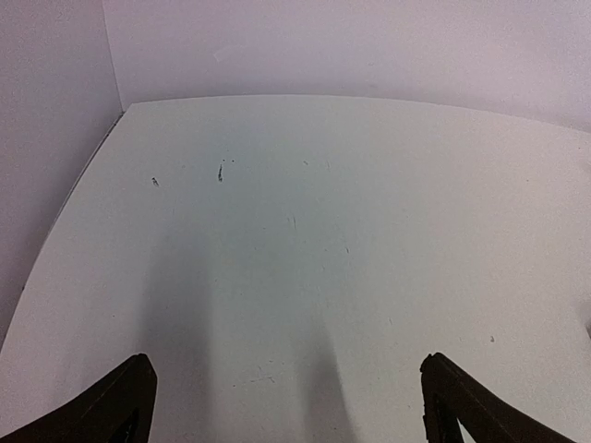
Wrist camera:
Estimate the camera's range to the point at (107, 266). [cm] Maybe 20.8 cm.
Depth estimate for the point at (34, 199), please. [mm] About 228 mm from the camera.
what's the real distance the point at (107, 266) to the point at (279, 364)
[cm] Around 14.4 cm.
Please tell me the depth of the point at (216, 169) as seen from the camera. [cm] I'd estimate 29.4 cm.
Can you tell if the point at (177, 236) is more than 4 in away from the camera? Yes.
